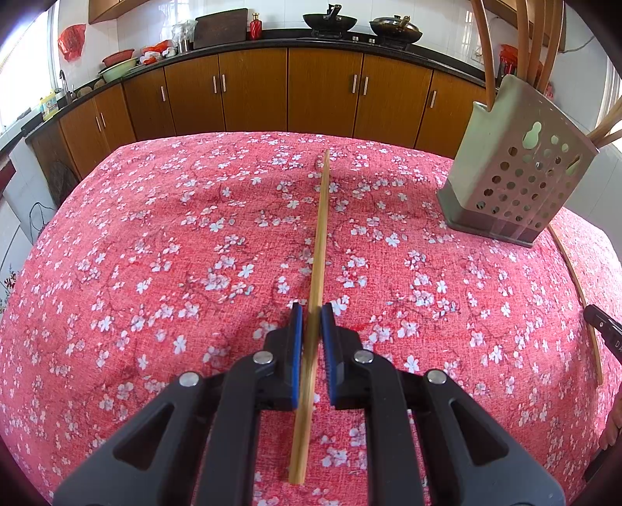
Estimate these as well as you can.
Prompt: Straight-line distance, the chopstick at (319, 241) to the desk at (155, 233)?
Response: about 127 millimetres

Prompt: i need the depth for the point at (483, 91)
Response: about 825 millimetres

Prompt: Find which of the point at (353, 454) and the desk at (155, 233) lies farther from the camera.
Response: the desk at (155, 233)

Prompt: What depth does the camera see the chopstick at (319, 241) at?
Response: about 153 millimetres

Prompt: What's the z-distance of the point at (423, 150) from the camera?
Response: about 1226 millimetres

